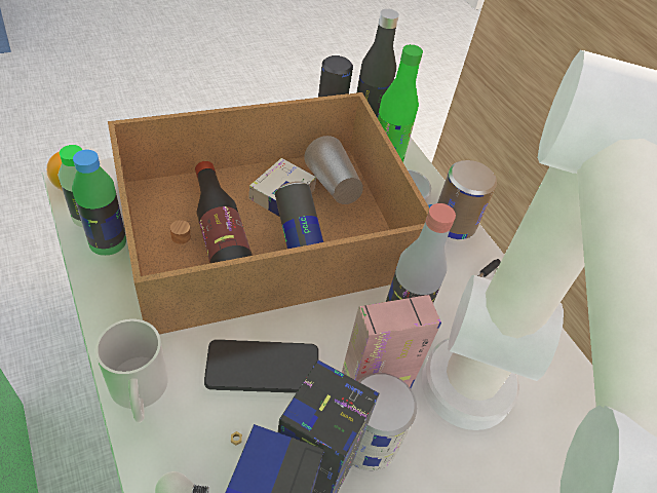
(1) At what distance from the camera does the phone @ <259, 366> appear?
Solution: 30.5 inches
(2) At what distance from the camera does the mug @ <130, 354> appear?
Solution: 29.9 inches
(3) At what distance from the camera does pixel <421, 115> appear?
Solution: 91.3 inches
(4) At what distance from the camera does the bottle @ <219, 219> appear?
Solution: 33.7 inches
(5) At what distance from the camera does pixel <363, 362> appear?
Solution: 26.6 inches
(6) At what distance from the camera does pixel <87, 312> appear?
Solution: 31.8 inches
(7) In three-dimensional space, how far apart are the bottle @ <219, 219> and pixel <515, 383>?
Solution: 18.0 inches
